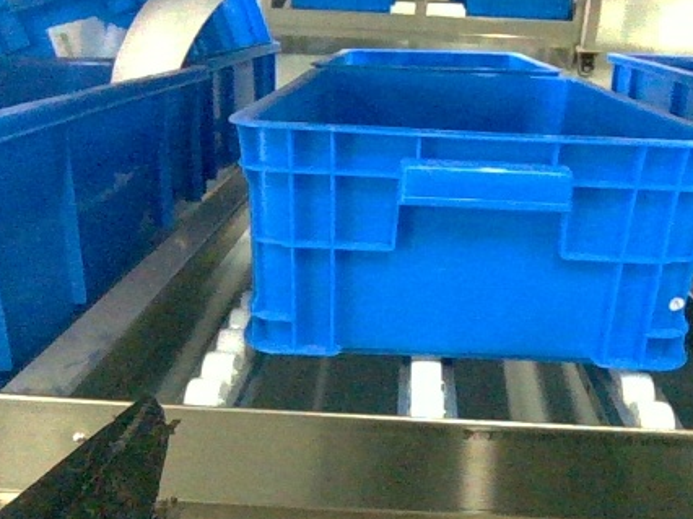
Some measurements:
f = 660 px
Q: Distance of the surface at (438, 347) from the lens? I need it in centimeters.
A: 44.7 cm.
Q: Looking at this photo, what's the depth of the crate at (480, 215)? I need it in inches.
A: 15.8 in.
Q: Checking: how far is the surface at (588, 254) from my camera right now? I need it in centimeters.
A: 40.5 cm.
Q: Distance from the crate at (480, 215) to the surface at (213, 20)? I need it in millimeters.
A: 597 mm.
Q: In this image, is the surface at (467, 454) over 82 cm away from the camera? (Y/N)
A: N.
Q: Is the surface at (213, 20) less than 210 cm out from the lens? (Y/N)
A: Y.
